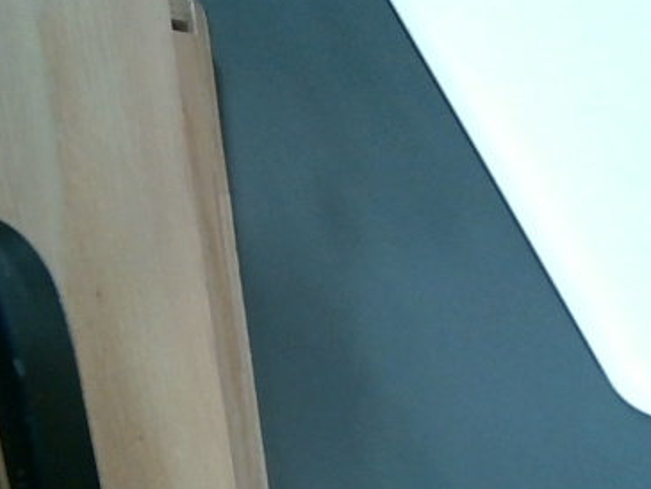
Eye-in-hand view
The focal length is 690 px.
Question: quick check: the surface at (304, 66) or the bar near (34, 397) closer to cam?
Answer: the bar near (34, 397)

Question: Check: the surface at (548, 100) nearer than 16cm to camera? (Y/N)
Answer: N

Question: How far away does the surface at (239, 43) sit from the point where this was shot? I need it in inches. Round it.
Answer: about 15in

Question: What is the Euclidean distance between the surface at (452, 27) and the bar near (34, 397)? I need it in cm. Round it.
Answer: about 28cm

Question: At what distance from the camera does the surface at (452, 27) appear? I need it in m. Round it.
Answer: about 0.33m

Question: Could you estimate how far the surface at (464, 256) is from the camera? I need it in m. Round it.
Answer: about 0.35m

